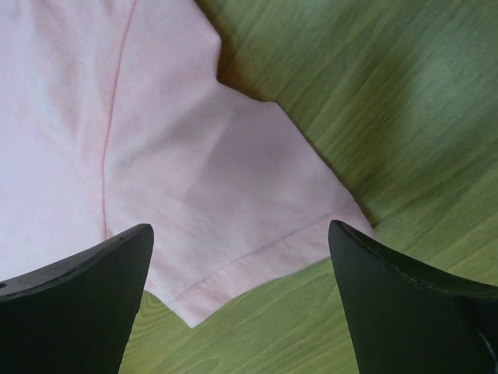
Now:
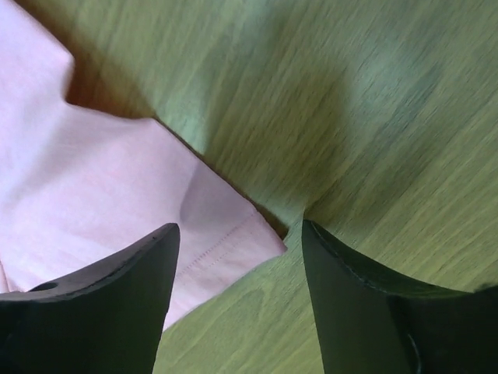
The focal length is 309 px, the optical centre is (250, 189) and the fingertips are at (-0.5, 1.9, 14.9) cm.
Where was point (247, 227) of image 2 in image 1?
[341, 214]
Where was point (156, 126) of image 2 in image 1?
[277, 110]
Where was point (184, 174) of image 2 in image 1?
[292, 157]
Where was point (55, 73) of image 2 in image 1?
[200, 53]
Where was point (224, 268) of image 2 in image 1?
[308, 248]
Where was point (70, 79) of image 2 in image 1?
[216, 60]
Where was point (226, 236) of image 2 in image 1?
[318, 220]
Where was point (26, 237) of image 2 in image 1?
[131, 194]
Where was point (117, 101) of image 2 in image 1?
[244, 82]
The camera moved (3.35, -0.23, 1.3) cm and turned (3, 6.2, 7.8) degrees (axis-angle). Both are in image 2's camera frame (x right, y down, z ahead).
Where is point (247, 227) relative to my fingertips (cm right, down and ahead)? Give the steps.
Same point in image 1: (341, 214)
Lens distortion: small
Without the rotation = (341, 214) rotated by (-3, -6.2, -7.8) degrees = (310, 219)
Parallax in x = 310 − 247 = 63 px
Pixels from centre = 310 − 250 = 60 px
Depth = (focal length × move right − pixels from centre × move ahead) / parallax = (309 × 3.35 − 60 × 1.3) / 63 = (1035.15 − 78) / 63 = 957.15 / 63 = 15.2 cm
Right of the camera = (x − centre x) × depth / focal length = (247 − 250) × 15.2 / 309 = -0.1 cm
Down from the camera = (y − centre y) × depth / focal length = (227 − 189) × 15.2 / 309 = 1.9 cm
From the fingertips = (right, down, depth) − fingertips = (-0.1, 1.9, 15.2) − (-0.5, 1.9, 14.9) = (0.4, 0.0, 0.3) cm
Between the fingers? yes
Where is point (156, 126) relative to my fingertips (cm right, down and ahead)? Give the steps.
Same point in image 1: (277, 110)
Lens distortion: small
Without the rotation = (277, 110) rotated by (-3, -6.2, -7.8) degrees = (234, 126)
Parallax in x = 234 − 156 = 78 px
Pixels from centre = 234 − 250 = -16 px
Depth = (focal length × move right − pixels from centre × move ahead) / parallax = (309 × 3.35 − (-16) × 1.3) / 78 = (1035.15 − (-20.8)) / 78 = 1055.95 / 78 = 13.5 cm
Right of the camera = (x − centre x) × depth / focal length = (156 − 250) × 13.5 / 309 = -4.1 cm
Down from the camera = (y − centre y) × depth / focal length = (126 − 189) × 13.5 / 309 = -2.8 cm
From the fingertips = (right, down, depth) − fingertips = (-4.1, -2.8, 13.5) − (-0.5, 1.9, 14.9) = (-3.6, -4.7, -1.4) cm
Between the fingers? no
